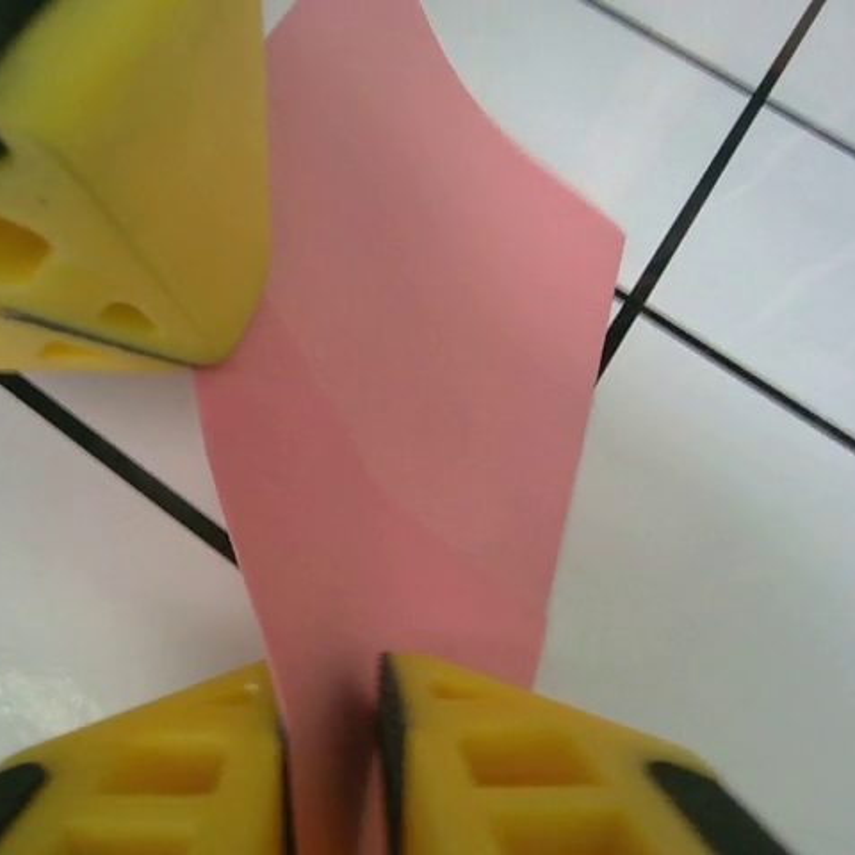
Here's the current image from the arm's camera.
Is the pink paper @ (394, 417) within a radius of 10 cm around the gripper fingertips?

yes

